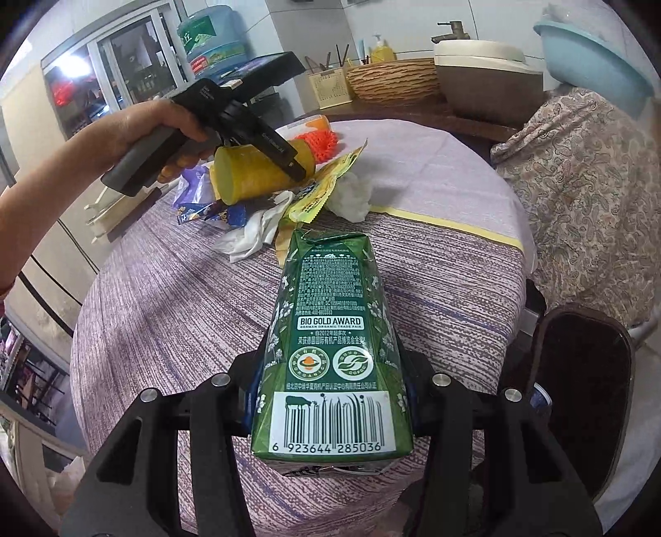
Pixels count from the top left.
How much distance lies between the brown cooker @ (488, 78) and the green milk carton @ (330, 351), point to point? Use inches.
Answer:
21in
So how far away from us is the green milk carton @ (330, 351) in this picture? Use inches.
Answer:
3in
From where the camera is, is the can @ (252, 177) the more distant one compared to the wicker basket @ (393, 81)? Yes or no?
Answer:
No
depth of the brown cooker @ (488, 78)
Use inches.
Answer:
12in
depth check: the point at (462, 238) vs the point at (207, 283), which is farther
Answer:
The point at (207, 283)
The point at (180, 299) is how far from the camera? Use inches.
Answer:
10in
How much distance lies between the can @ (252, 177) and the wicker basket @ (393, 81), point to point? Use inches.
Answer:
22in
